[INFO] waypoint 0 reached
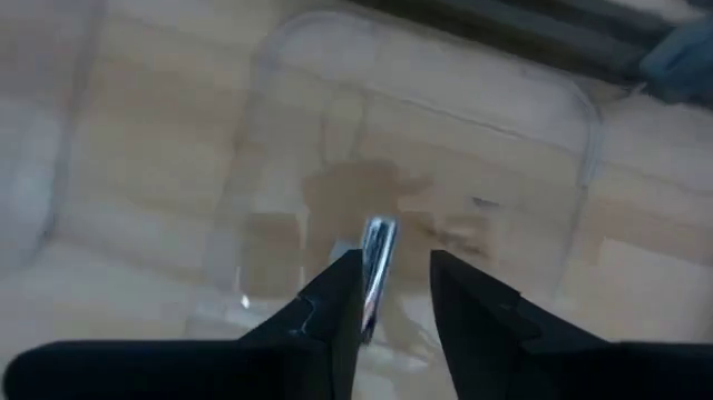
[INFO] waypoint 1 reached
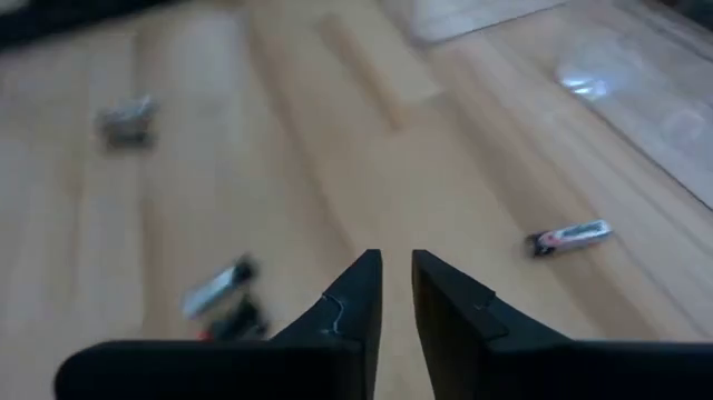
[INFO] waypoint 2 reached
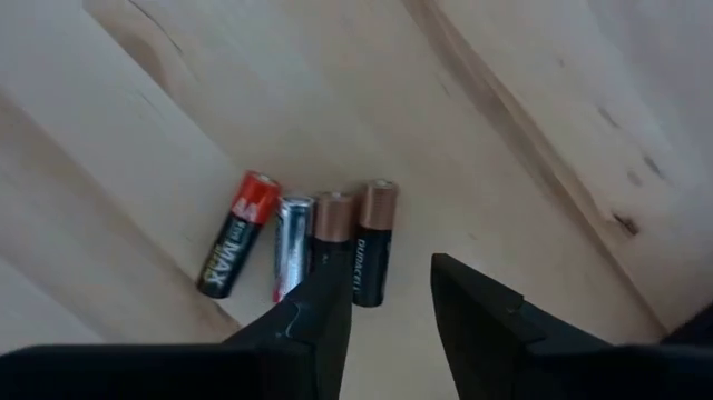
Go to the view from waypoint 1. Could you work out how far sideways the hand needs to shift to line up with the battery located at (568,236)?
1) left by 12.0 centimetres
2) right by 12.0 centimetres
2
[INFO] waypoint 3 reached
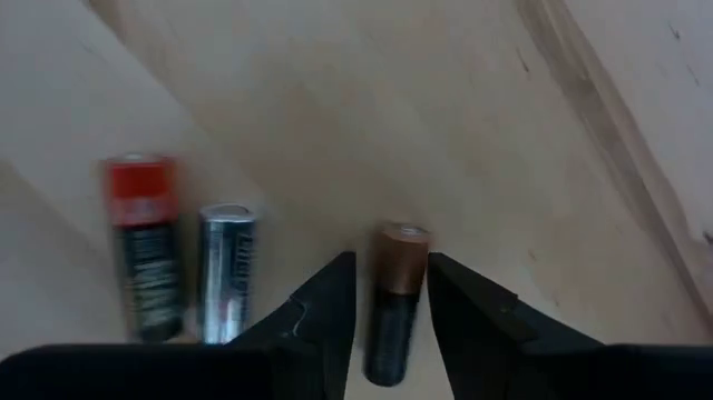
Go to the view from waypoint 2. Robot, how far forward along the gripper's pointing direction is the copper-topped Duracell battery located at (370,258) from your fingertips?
2.4 centimetres
